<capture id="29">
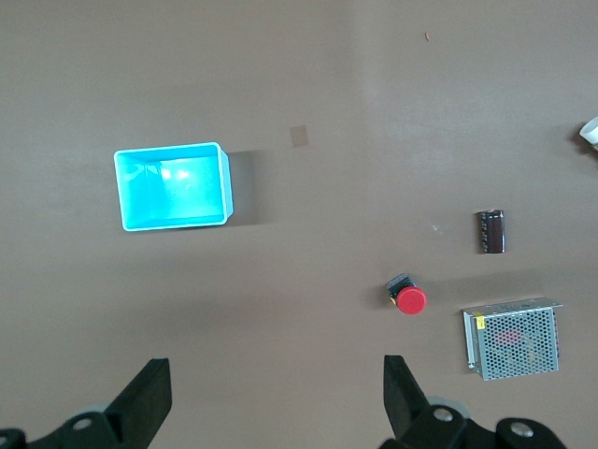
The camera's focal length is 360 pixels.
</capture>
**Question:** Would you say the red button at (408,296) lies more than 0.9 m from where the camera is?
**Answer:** no

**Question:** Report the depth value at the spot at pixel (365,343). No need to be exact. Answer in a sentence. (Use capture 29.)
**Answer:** It's 0.56 m away.

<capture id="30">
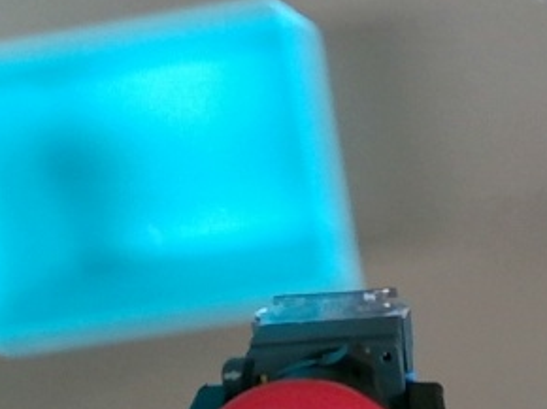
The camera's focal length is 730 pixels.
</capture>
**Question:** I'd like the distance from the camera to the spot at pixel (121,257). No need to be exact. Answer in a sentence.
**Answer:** It's 0.35 m away.

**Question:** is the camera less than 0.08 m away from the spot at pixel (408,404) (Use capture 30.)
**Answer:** no

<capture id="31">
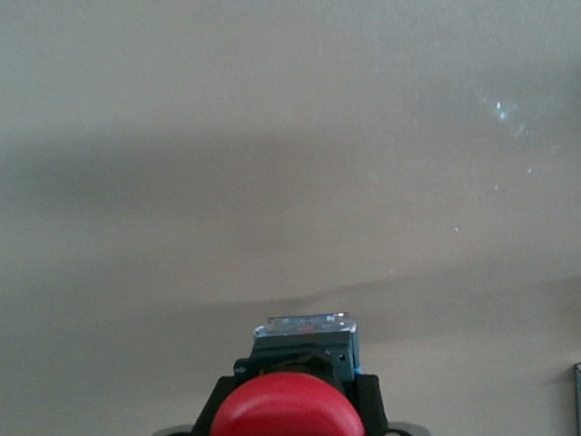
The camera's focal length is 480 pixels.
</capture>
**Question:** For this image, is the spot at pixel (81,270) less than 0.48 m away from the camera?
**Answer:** yes

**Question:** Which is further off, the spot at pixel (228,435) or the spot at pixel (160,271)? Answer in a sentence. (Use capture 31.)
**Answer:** The spot at pixel (160,271) is further away.

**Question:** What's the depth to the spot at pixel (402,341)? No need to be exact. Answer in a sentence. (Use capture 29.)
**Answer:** I'd say 0.56 m.

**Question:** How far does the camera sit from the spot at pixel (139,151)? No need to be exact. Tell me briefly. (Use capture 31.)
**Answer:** Roughly 0.20 m.

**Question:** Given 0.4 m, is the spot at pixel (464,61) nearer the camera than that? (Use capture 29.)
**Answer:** no

